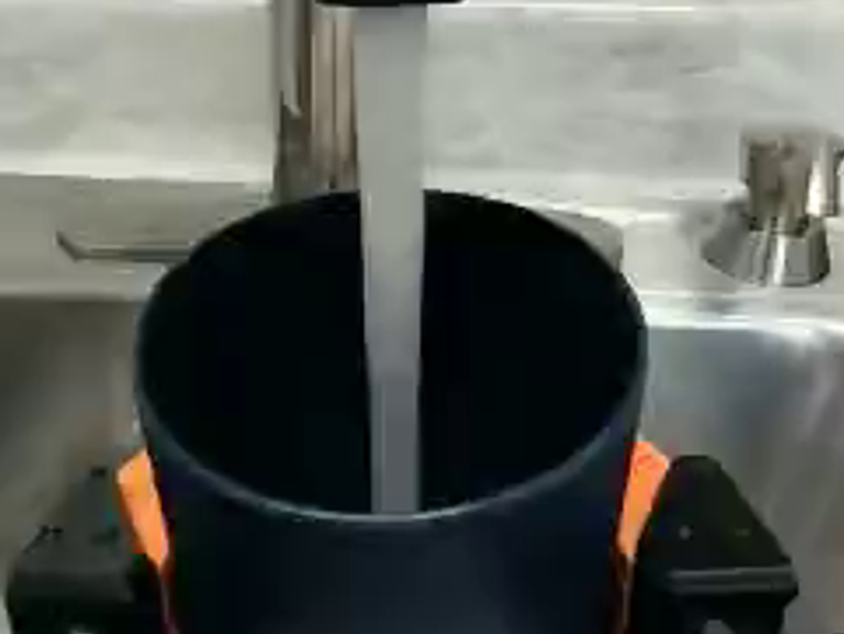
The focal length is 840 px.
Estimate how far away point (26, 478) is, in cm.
40.1
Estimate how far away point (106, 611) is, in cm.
12.1
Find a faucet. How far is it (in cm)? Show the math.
Pixel: (765, 243)
Edge pixels: (762, 281), (789, 126)
Apparent size = √((789 − 762)² + (281 − 126)²) = 157 px
Physical size ≈ 6.5 cm
Depth = focal length × physical size ÷ apparent size = 840 × 6.5 ÷ 157 = 34.8 cm
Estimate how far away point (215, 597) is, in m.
0.106
